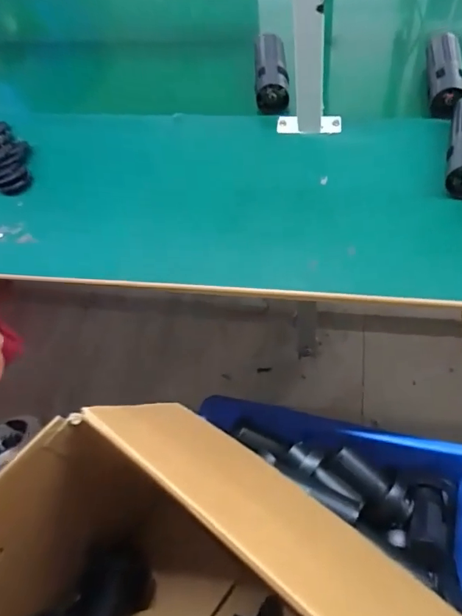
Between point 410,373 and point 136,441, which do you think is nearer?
point 136,441

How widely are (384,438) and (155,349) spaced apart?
2.617 feet

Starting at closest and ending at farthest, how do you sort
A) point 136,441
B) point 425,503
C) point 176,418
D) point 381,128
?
point 136,441
point 176,418
point 381,128
point 425,503

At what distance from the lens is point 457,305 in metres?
0.491

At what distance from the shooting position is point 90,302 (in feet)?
4.909

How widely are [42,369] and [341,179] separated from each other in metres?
1.108

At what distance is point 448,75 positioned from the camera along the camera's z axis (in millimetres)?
667

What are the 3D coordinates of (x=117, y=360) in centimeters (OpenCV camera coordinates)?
(-33.4, 15.7, 139.3)

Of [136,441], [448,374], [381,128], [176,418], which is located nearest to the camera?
[136,441]

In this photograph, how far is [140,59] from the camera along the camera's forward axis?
1029 millimetres

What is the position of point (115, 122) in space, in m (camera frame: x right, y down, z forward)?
(-0.192, -0.316, 0.777)

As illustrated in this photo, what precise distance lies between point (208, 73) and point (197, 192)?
0.485 m

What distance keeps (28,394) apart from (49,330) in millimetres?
211

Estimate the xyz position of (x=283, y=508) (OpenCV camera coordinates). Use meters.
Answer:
(0.059, 0.219, 0.485)

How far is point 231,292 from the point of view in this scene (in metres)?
0.556

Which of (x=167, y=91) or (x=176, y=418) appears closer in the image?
(x=176, y=418)

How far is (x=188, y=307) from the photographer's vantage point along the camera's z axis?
1.409 meters

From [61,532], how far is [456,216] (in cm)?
65.7

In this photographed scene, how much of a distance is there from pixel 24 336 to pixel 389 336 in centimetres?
112.1

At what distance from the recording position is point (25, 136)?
799 millimetres

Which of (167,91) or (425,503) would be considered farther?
(167,91)

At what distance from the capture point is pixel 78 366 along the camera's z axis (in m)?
1.392

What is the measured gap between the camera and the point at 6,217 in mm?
679
